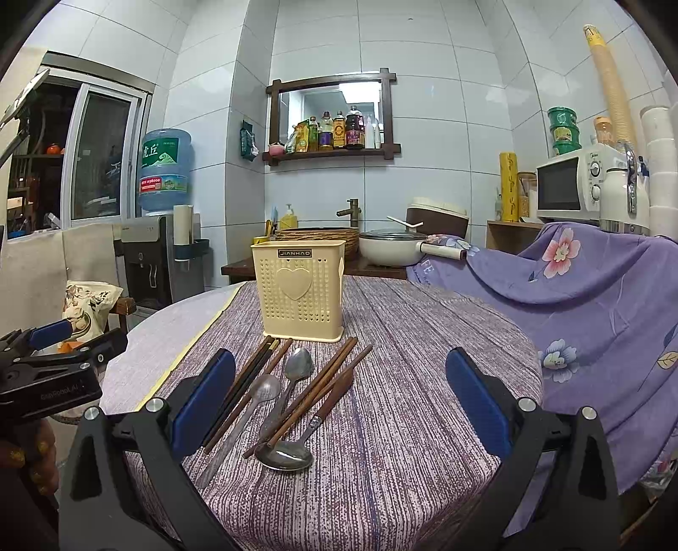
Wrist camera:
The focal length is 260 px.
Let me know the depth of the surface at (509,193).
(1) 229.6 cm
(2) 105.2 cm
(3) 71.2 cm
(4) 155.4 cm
(2)
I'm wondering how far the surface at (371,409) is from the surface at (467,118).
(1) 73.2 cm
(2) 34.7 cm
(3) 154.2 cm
(3)
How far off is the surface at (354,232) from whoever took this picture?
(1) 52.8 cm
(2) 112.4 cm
(2)
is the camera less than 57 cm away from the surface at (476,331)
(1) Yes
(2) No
(1)
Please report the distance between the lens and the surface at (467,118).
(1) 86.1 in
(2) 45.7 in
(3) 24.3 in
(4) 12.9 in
(2)
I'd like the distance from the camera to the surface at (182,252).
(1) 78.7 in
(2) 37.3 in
(2)
